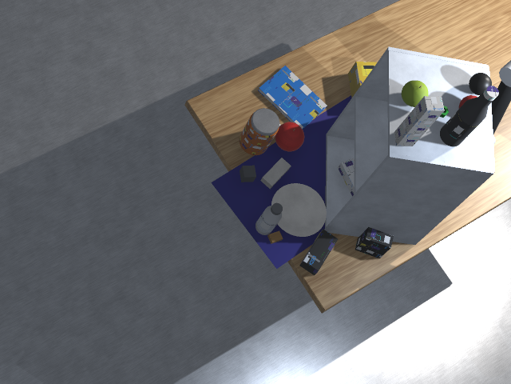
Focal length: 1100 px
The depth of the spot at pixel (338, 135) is 3.2m.
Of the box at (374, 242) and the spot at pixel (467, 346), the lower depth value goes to the box at (374, 242).
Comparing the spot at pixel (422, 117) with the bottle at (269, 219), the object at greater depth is the bottle at (269, 219).
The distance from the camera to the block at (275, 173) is 3.1m.
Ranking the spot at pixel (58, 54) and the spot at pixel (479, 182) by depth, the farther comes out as the spot at pixel (58, 54).
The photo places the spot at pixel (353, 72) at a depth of 3.3m.
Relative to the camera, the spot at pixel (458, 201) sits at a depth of 2.9m.
